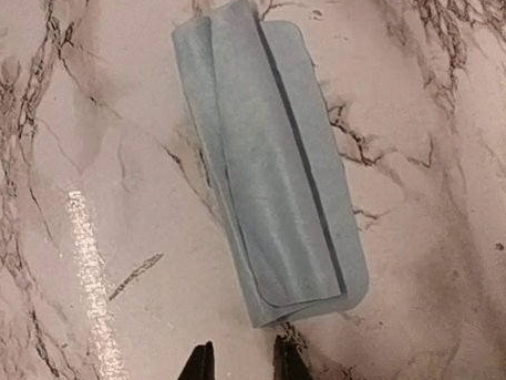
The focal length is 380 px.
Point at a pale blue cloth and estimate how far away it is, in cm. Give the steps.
Pixel: (250, 86)
Endpoints: (210, 177), (333, 141)
Span in pixels = sqrt((333 - 210)^2 + (177 - 141)^2) = 128 px
True span ≈ 5.5 cm
Distance from the camera = focal length * true span / span in pixels = 380 * 5.5 / 128 = 16.3 cm
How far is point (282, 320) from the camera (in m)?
0.14
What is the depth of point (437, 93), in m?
0.17
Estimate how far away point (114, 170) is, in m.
0.16
